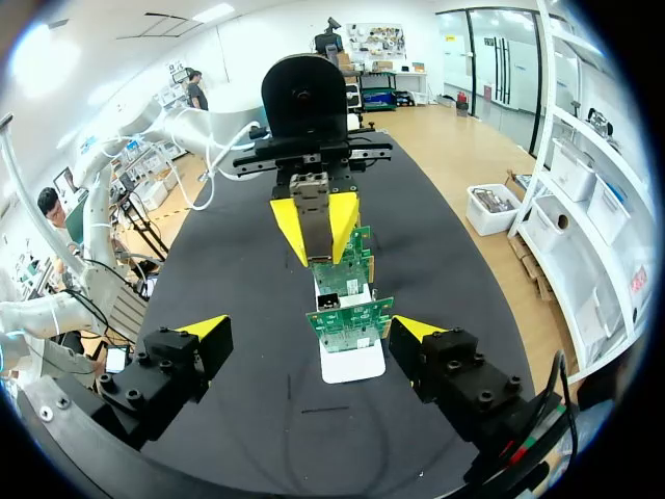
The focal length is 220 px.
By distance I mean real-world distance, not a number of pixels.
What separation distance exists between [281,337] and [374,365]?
13.5 centimetres

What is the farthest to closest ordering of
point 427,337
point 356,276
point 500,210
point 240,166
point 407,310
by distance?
point 500,210 > point 407,310 > point 356,276 > point 240,166 > point 427,337

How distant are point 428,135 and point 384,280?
277.5cm

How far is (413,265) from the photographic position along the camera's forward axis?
32.5 cm

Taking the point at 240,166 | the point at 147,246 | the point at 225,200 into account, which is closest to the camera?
the point at 240,166

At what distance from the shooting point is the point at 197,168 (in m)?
2.829

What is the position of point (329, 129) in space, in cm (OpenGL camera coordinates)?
(0.8, 9.7, -16.9)

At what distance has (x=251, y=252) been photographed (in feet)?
1.366

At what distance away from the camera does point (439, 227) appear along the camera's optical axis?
36.5 cm

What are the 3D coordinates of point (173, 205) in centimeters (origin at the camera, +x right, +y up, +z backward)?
(-182.3, 47.4, -225.7)

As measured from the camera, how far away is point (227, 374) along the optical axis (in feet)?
0.840

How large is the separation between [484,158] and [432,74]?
291.5cm

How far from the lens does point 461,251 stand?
1.044 ft

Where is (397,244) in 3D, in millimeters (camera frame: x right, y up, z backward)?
(132, -2, -361)

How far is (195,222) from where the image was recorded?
0.534 meters

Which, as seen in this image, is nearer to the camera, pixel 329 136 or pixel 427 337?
pixel 427 337

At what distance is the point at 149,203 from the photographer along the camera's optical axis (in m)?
2.249

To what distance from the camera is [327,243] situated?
0.351 feet

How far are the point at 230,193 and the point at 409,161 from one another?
1.693 ft

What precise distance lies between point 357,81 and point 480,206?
2959 mm

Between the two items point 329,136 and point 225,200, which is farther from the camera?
point 225,200

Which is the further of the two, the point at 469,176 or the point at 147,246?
the point at 147,246

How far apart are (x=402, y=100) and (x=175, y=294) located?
4.467 metres
